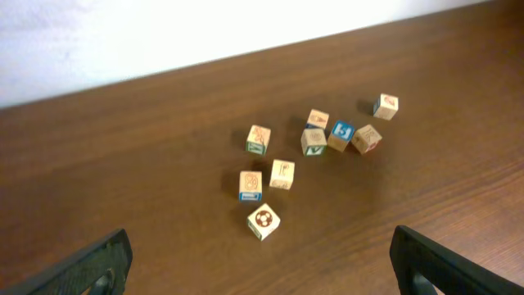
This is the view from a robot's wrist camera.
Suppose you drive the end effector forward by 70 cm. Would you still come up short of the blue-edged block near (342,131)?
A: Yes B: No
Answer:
B
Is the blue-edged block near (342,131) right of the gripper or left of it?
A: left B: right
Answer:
B
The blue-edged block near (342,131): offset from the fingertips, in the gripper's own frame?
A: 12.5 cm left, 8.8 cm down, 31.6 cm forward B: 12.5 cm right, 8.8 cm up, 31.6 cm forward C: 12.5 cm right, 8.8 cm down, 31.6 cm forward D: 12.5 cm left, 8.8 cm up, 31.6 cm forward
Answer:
C
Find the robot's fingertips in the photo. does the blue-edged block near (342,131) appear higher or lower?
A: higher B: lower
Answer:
A
